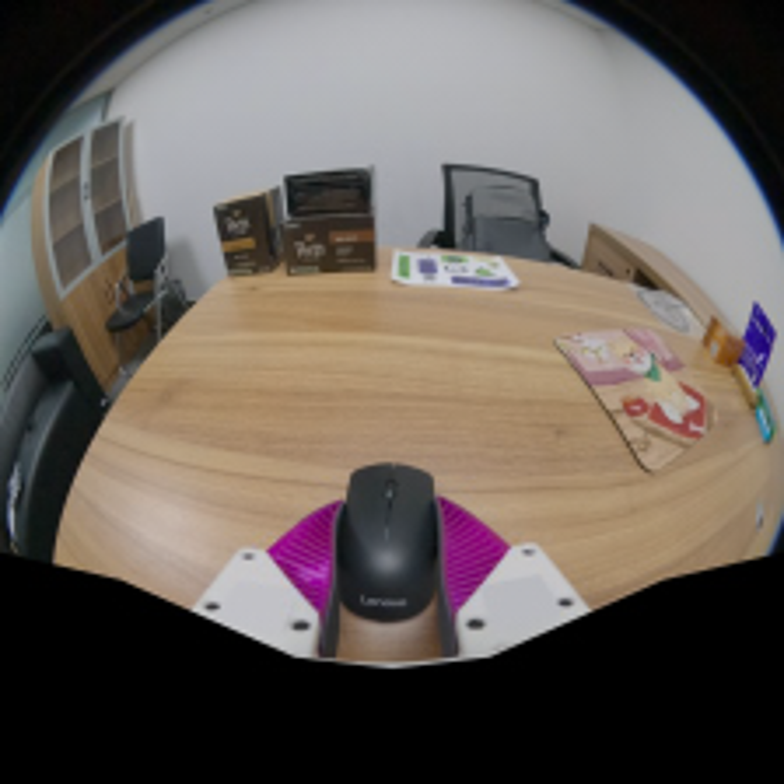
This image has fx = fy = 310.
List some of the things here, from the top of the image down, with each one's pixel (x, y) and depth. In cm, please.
black chair: [484, 208]; 94.2 cm
brown cardboard box: [246, 225]; 40.8 cm
brown cardboard box: [337, 243]; 42.4 cm
white printed paper: [407, 267]; 47.0 cm

